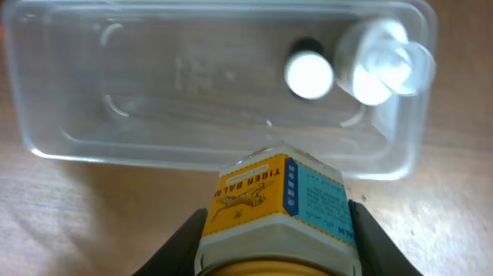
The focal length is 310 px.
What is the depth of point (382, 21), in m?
0.212
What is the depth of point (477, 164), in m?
0.324
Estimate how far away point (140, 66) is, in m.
0.334
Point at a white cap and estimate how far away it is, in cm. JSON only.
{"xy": [309, 70], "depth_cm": 20.3}
